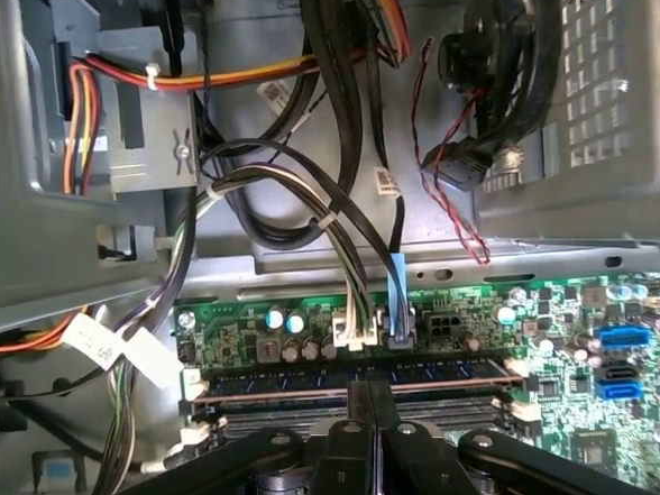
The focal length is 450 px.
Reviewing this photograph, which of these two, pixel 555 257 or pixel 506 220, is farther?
pixel 555 257

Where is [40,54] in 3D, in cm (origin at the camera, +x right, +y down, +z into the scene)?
(-13.1, -8.8, 20.4)

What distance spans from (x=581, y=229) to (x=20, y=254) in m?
0.150

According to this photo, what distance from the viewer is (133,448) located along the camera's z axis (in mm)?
211

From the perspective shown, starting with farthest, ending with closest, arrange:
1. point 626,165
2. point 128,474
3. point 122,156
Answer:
point 128,474
point 122,156
point 626,165

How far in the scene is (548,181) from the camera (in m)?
0.136

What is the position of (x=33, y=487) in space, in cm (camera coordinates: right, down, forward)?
(-15.2, 12.3, 22.5)

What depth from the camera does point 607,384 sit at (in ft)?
0.653

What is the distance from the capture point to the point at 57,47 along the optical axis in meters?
0.213

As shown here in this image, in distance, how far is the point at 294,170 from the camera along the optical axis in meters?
0.218

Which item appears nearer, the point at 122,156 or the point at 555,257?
the point at 122,156

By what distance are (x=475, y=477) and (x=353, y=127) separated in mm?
123

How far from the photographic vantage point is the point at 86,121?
0.195 m

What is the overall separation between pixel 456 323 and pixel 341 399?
0.062 meters

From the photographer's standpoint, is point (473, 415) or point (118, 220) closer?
point (118, 220)

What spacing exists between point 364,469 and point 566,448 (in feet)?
0.549

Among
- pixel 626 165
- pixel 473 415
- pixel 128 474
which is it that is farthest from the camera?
pixel 128 474

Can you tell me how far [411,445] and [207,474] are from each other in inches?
1.83

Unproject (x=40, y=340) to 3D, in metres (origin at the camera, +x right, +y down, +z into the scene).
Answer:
(-0.115, 0.037, 0.176)

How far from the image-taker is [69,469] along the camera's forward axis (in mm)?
224

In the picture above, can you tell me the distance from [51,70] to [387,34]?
0.157 metres

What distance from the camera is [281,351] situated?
20.5 centimetres

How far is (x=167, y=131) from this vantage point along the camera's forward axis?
16.5 centimetres
